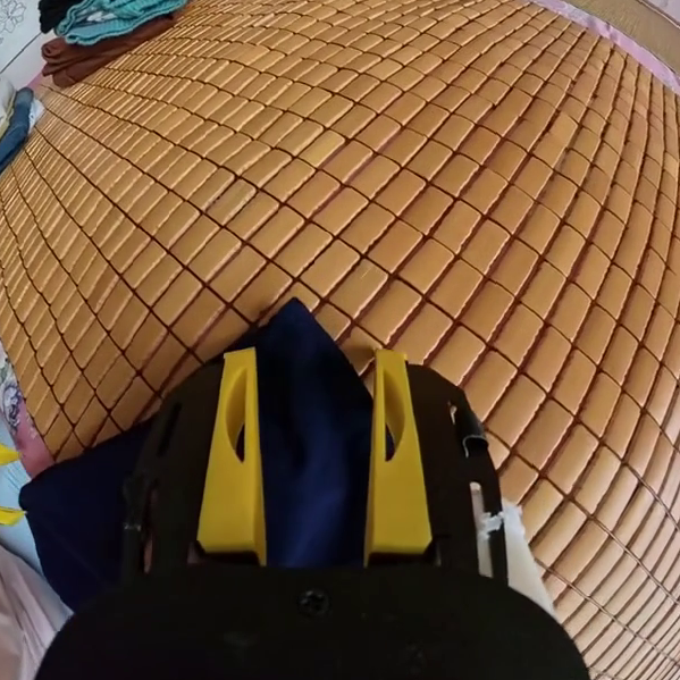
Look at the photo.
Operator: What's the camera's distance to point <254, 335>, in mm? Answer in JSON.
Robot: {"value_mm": 142}
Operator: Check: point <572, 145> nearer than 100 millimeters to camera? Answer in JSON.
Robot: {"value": false}
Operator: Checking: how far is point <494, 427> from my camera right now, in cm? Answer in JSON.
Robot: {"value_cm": 13.3}
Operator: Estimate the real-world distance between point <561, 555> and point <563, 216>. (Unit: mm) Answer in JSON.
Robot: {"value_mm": 181}
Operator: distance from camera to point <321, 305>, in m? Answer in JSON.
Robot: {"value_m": 0.151}
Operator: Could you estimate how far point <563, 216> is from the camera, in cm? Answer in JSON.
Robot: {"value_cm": 15.8}
